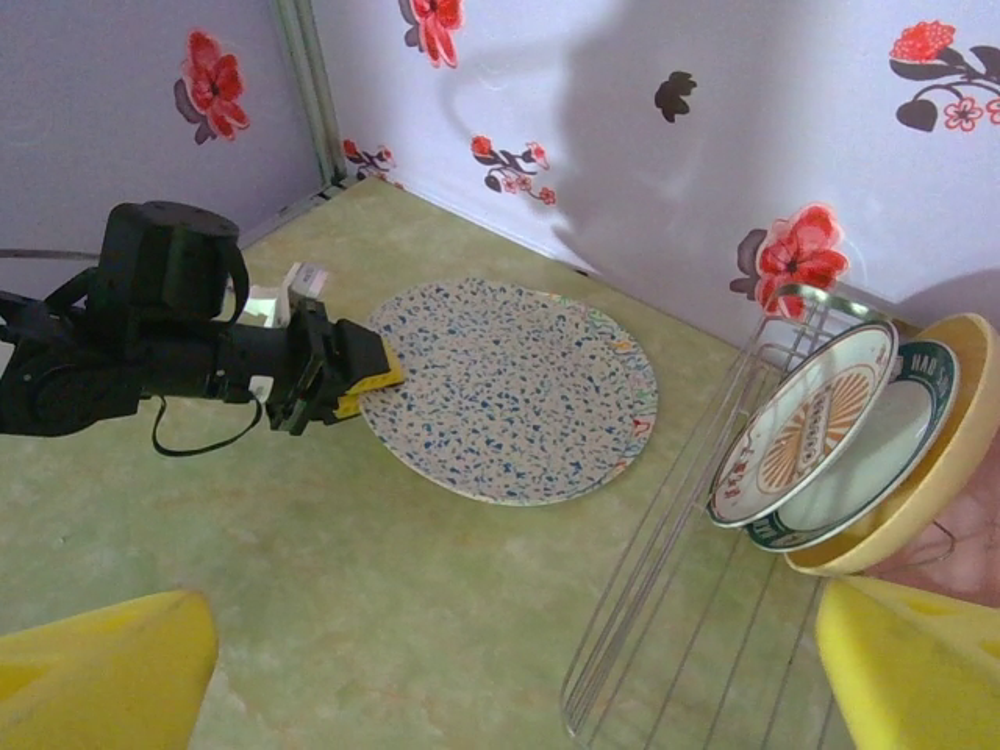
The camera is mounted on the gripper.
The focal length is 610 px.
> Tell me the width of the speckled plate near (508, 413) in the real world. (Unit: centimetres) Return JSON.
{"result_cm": 20.0}
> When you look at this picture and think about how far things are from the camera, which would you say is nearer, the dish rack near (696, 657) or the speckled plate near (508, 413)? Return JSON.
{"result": "dish rack"}
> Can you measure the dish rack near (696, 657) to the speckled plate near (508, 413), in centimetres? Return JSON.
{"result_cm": 23.9}
